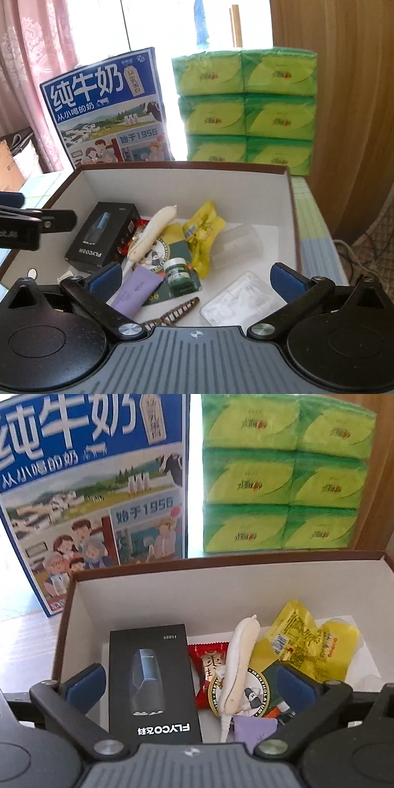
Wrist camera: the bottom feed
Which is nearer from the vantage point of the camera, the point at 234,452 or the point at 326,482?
the point at 234,452

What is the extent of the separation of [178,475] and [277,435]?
14.3 cm

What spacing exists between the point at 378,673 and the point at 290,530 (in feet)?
0.82

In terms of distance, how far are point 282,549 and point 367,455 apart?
0.691 feet

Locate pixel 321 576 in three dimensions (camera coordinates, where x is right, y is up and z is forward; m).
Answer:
(0.136, 0.017, 0.283)

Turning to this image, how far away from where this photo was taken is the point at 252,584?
27.7 centimetres

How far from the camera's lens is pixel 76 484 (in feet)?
0.83

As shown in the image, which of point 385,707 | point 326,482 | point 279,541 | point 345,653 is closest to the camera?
point 385,707

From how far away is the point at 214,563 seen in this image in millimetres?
255

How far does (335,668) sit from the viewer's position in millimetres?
242

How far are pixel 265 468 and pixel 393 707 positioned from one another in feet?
1.12

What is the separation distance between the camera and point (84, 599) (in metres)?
0.25

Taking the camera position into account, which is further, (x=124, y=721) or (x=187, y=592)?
(x=187, y=592)

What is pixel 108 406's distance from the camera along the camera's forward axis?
216mm

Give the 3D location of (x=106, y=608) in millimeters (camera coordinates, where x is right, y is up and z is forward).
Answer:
(-88, -17, 263)

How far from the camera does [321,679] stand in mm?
258

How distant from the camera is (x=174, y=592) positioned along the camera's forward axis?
268 mm

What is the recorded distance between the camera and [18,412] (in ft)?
0.56

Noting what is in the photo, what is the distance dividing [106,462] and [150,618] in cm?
17.0

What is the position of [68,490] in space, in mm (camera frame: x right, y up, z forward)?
(-130, 104, 253)

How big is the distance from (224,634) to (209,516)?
0.558ft

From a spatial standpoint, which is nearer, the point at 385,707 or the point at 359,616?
the point at 385,707

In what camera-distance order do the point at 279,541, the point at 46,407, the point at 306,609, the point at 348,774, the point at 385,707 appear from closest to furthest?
the point at 348,774, the point at 385,707, the point at 46,407, the point at 306,609, the point at 279,541
